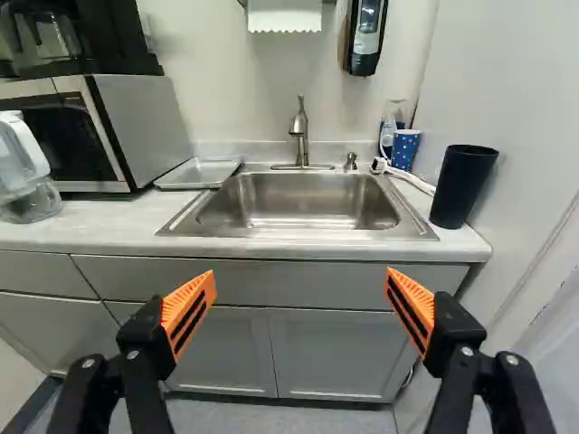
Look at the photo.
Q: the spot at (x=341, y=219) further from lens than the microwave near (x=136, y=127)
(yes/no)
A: yes
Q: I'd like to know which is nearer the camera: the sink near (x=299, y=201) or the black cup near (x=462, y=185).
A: the black cup
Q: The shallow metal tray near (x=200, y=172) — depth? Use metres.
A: approx. 0.85 metres
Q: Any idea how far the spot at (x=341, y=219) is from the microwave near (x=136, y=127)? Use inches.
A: approx. 30 inches
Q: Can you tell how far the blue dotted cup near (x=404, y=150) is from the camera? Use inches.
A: approx. 30 inches
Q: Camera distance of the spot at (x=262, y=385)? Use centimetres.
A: approx. 84 centimetres
